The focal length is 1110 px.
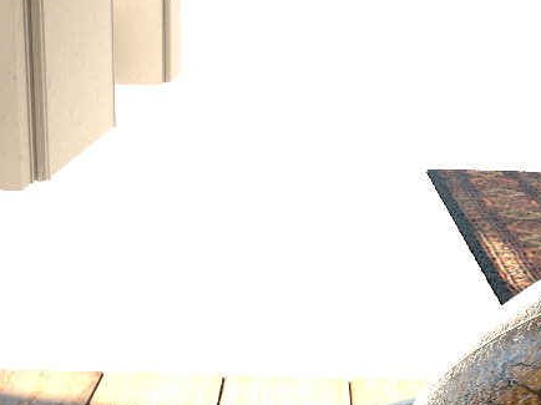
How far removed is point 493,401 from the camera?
43.8 inches

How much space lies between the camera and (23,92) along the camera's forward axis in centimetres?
841

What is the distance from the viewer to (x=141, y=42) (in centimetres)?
1599

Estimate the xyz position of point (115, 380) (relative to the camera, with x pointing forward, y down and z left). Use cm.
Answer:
(453, 73, 64)

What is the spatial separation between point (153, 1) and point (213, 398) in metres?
12.1

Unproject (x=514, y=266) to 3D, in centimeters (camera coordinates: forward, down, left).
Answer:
(635, 37, -141)

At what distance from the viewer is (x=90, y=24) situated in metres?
10.5

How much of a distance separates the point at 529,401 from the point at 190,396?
11.1 ft

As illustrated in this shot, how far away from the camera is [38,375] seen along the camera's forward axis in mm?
4574

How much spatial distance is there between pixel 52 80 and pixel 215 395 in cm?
515

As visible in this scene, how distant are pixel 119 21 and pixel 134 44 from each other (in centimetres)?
37

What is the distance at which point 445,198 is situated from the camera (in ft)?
27.1

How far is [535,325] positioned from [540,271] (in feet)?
17.3

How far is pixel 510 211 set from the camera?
7.86 metres

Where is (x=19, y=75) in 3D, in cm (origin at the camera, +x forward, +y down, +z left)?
(829, -93, 185)

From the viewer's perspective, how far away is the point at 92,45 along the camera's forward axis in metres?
10.6

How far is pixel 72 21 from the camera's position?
972 cm
